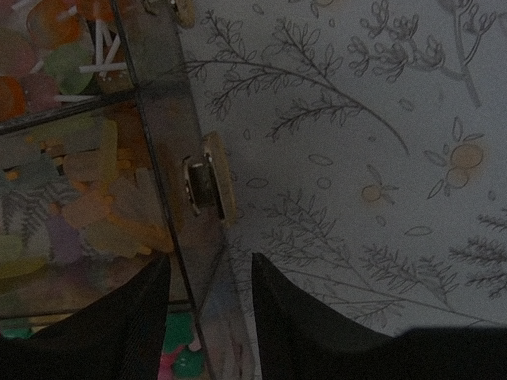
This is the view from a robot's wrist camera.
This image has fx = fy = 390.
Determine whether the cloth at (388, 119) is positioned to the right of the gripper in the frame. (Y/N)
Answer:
Y.
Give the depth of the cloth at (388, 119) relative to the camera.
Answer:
It's roughly 6.7 in from the lens.
